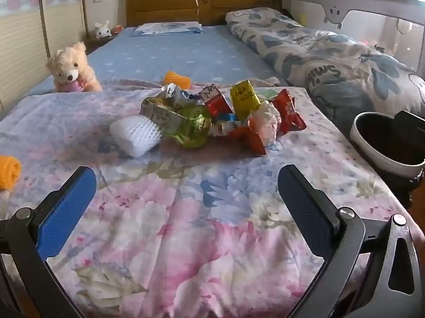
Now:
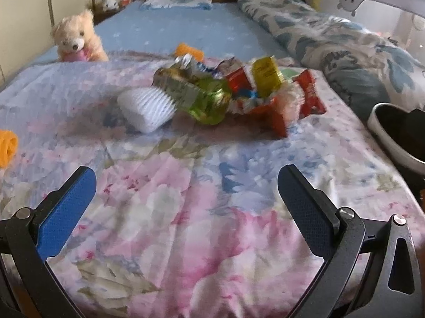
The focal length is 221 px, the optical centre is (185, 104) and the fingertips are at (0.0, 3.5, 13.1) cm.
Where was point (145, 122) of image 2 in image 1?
[134, 147]
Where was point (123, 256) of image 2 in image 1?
[115, 262]
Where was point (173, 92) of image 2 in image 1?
[158, 119]
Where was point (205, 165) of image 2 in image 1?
[188, 184]
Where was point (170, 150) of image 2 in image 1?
[157, 171]
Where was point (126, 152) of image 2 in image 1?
[118, 175]
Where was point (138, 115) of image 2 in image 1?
[128, 141]
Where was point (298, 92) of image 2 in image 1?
[274, 112]
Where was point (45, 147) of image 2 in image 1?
[45, 172]
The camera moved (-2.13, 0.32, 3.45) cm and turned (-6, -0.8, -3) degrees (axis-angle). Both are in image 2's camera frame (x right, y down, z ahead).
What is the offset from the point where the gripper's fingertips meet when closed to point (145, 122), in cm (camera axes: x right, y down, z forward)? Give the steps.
In image 1: (134, 147)
Lens distortion: small
Without the rotation = (134, 147) rotated by (6, 0.8, 3) degrees = (136, 121)
Parallax in x = 136 - 145 = -9 px, too small to triangulate
Depth ≈ 29.1 cm
Right of the camera = (x - centre x) × depth / focal length = (145 - 185) × 29.1 / 221 = -5.3 cm
Down from the camera = (y - centre y) × depth / focal length = (122 - 104) × 29.1 / 221 = 2.4 cm
From the fingertips = (right, down, depth) - fingertips = (-5.3, 2.4, 29.1) - (0.0, 3.5, 13.1) = (-5.3, -1.1, 16.0) cm
If I closed now, would that point be between the fingertips? no
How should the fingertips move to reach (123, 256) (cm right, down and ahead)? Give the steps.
In image 1: (115, 262)
Lens distortion: too large to triangulate
Depth ≈ 15.9 cm
Right of the camera ≈ -5.6 cm
Down from the camera ≈ 13.8 cm
From the fingertips = (right, down, depth) - fingertips = (-5.6, 13.8, 15.9) - (0.0, 3.5, 13.1) = (-5.6, 10.3, 2.8) cm
If I closed now, would that point be between the fingertips? no
